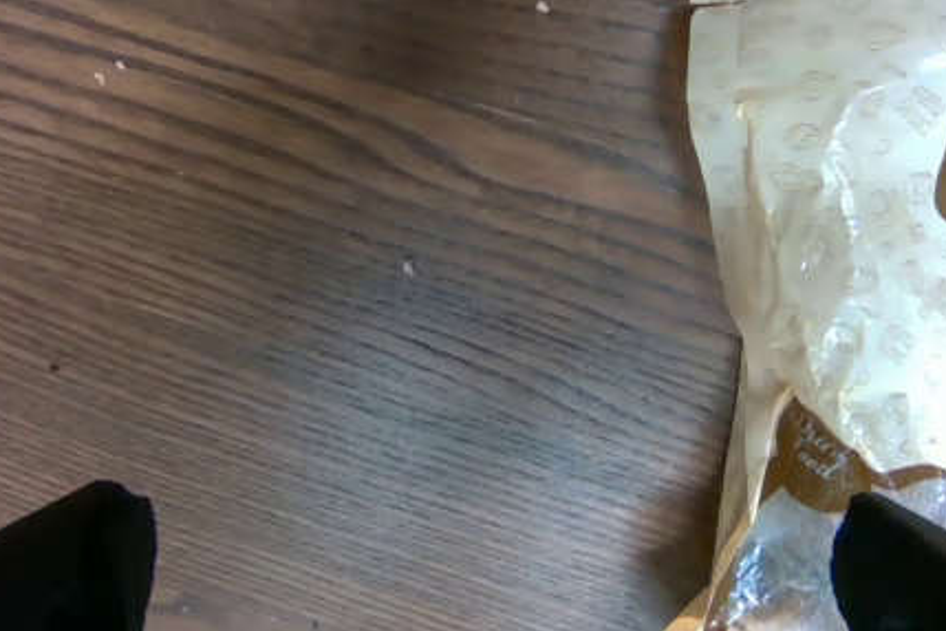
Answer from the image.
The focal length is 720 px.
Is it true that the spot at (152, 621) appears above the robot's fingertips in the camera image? No.
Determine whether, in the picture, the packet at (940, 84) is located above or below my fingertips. The packet at (940, 84) appears above the fingertips in the picture.
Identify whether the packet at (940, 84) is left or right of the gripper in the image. Pretty sure it's right.
